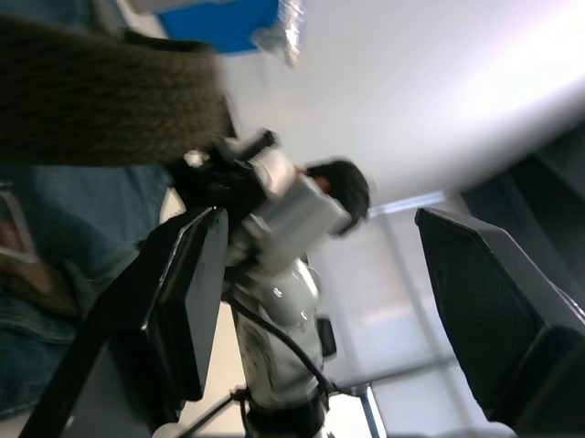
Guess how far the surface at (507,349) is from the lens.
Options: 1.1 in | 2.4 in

2.4 in

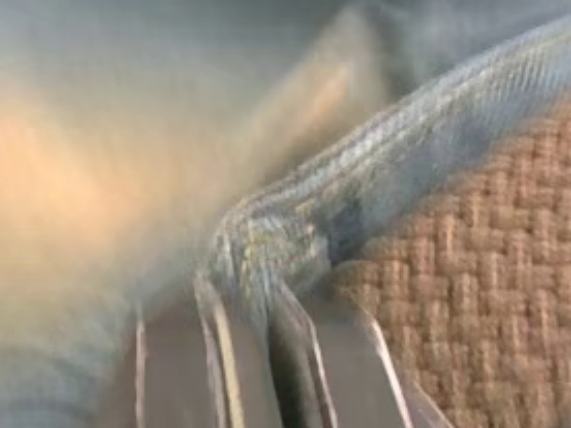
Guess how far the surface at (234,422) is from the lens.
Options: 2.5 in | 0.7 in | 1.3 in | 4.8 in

2.5 in

